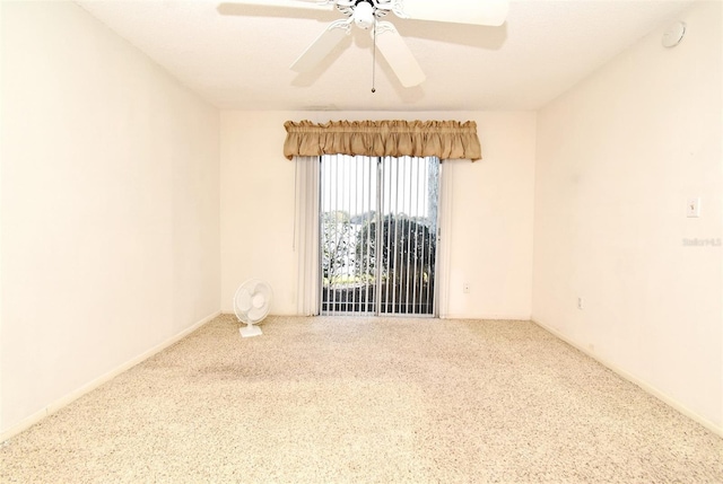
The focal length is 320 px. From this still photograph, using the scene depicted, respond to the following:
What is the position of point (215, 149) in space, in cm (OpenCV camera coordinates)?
(-158, -100, 347)

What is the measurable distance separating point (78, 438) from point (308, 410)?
3.58 feet

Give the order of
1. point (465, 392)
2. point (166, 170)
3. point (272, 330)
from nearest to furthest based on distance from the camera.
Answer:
point (465, 392) < point (166, 170) < point (272, 330)

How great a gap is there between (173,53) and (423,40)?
5.95ft

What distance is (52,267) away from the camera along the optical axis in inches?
67.1

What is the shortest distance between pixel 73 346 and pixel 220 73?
2.23 metres

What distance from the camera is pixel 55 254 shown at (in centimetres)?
172

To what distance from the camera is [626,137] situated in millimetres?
2232

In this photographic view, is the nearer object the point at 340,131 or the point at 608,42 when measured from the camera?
the point at 608,42

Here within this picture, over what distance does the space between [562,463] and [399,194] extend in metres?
2.70

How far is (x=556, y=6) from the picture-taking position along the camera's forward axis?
181 centimetres

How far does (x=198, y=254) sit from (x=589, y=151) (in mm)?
3612

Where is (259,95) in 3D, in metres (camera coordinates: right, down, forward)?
(-1.00, -1.43, 3.13)

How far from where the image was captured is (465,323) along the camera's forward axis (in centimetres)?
343

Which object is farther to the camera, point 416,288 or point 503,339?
point 416,288

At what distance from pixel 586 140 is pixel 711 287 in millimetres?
1470

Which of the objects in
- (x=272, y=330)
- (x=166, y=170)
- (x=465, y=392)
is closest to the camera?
(x=465, y=392)

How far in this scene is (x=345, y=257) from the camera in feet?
12.0

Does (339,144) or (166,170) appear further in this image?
(339,144)

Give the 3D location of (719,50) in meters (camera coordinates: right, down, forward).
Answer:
(1.82, -0.98, 1.63)

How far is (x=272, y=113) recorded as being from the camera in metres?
3.56

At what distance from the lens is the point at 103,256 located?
6.70 feet

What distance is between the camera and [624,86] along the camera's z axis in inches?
88.7
